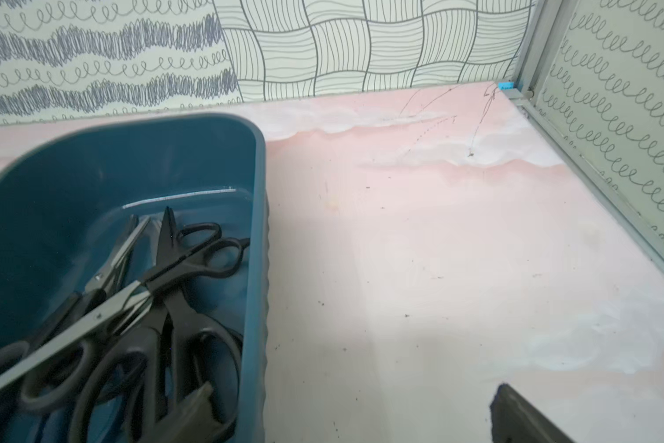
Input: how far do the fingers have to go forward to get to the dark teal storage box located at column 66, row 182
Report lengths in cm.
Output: The dark teal storage box located at column 66, row 182: 15.0 cm.
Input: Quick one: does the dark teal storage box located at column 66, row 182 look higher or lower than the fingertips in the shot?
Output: The dark teal storage box located at column 66, row 182 is higher in the shot.
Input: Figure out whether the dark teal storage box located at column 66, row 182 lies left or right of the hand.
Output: Easy: left.
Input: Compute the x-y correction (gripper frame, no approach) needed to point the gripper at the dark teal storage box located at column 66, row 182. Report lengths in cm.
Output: In the end effector's frame, pointing the fingers straight at the dark teal storage box located at column 66, row 182 calls for a shift of 21.3 cm to the left and 2.2 cm up.
